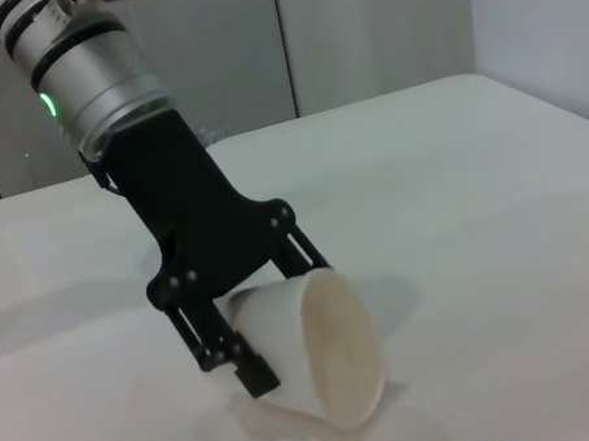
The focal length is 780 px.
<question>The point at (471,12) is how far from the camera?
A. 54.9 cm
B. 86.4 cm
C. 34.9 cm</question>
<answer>B</answer>
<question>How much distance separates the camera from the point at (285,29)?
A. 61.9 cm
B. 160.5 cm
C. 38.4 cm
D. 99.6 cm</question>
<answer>B</answer>
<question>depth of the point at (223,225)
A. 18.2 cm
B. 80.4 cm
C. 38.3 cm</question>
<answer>C</answer>
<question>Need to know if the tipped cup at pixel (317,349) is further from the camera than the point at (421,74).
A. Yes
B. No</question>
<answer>B</answer>
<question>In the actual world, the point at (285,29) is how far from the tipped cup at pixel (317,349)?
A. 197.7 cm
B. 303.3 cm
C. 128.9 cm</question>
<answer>C</answer>
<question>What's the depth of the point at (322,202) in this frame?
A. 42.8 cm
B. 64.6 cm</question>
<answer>B</answer>
